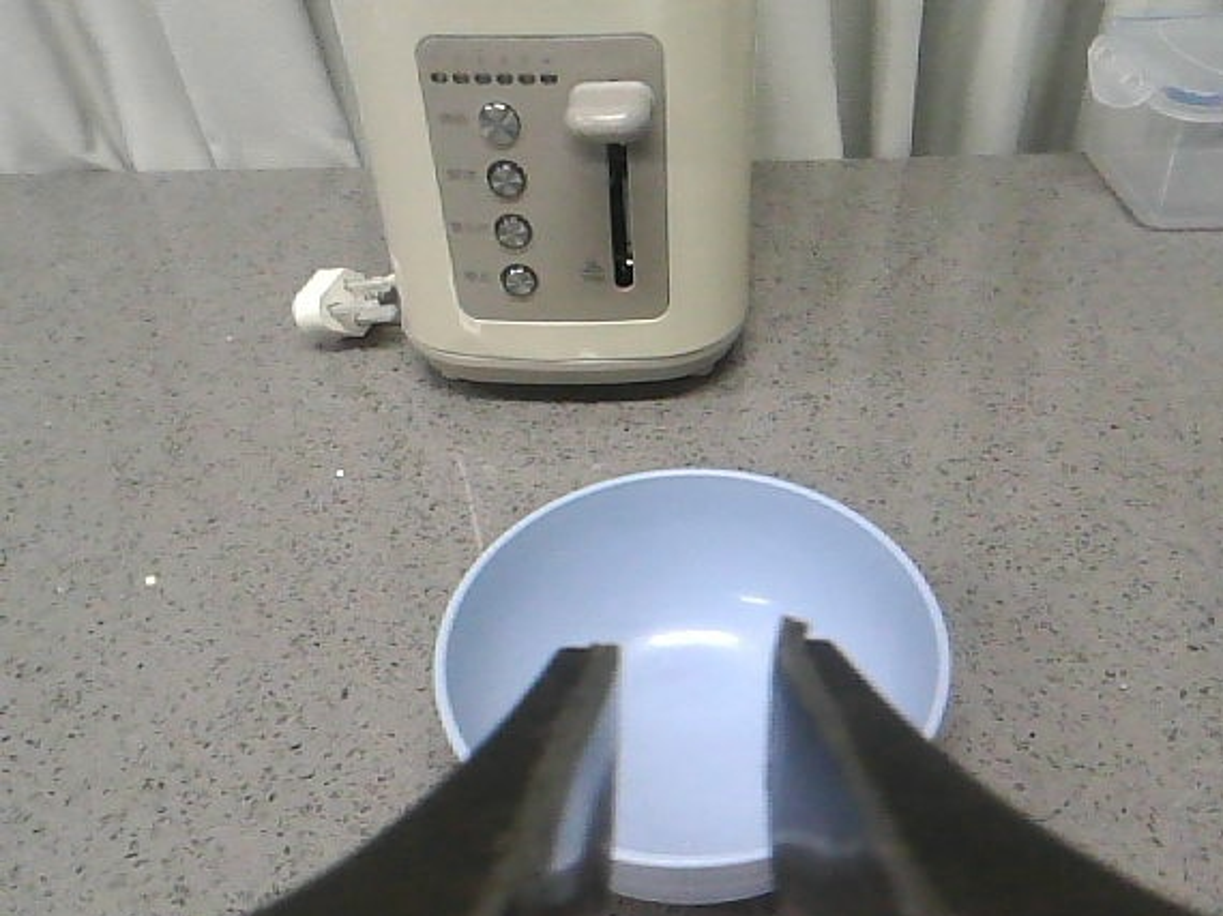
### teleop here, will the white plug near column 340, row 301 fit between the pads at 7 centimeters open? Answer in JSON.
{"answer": true}

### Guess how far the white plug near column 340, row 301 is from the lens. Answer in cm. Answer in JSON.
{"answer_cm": 47}

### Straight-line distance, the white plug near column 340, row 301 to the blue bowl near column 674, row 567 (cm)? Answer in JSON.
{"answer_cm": 23}

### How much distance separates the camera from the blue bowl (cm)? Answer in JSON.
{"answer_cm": 34}

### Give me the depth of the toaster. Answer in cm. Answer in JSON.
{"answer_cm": 37}

